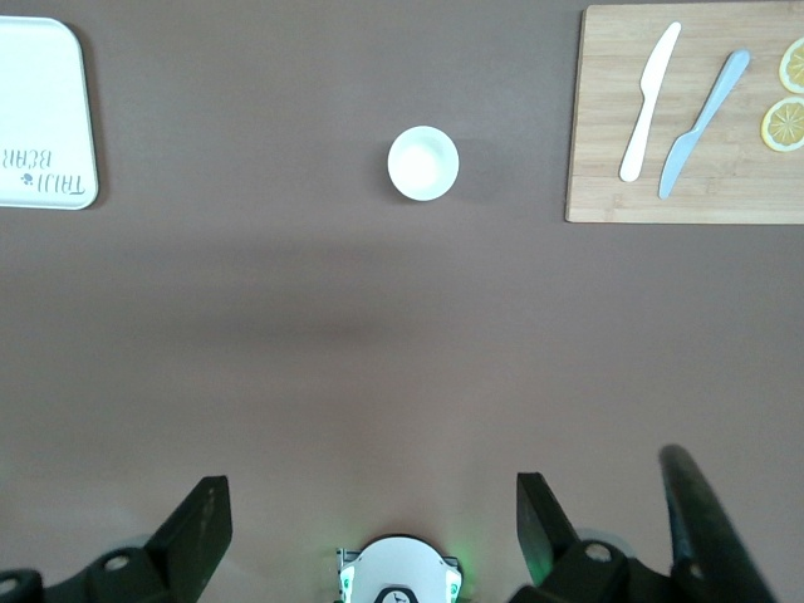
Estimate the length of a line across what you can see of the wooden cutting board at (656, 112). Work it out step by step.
Actual size: about 21.5 cm
Edge pixels: (575, 112), (765, 112)
Apparent size = 765 - 575 = 190 px
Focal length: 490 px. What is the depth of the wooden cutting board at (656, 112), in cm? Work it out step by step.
Depth = focal length * actual size / apparent size = 490 * 21.5 / 190 = 55.4 cm
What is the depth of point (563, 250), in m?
0.613
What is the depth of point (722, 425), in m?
0.666
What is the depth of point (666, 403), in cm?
66.1
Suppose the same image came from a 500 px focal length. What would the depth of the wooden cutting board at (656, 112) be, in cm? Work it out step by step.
Depth = focal length * actual size / apparent size = 500 * 21.5 / 190 = 56.6 cm
